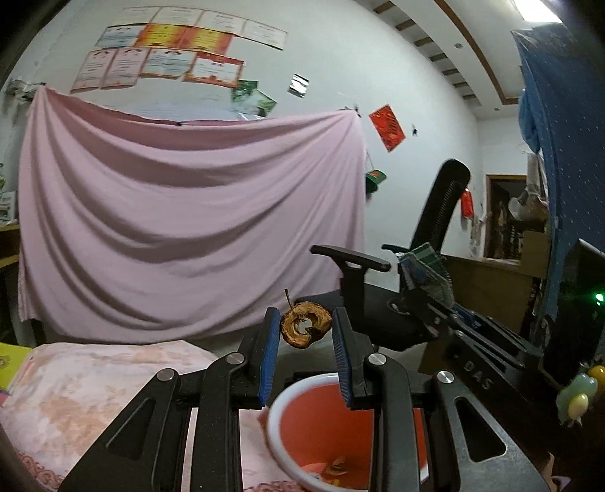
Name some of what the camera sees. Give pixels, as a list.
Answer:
- scraps (335,466)

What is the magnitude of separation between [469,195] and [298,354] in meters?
2.699

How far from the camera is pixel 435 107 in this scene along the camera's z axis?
192.0 cm

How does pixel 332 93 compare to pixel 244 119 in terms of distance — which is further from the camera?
pixel 332 93

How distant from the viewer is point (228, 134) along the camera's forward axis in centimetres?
90.8

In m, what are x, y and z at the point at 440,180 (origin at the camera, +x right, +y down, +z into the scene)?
(0.343, -0.187, 0.490)

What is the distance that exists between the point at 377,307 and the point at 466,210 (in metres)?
2.470

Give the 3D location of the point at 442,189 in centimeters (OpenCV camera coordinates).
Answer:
(35.0, -16.7, 49.7)

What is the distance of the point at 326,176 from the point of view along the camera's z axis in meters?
1.201

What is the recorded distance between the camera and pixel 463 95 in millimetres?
2420

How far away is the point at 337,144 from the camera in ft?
4.025

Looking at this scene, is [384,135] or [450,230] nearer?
[384,135]

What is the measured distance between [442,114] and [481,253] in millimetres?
2348

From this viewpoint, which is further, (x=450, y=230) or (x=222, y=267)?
(x=450, y=230)

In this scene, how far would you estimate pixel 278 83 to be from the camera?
3.359 ft

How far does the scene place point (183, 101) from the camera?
0.799 metres

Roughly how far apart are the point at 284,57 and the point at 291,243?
1.129m

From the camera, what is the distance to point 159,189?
0.804 meters
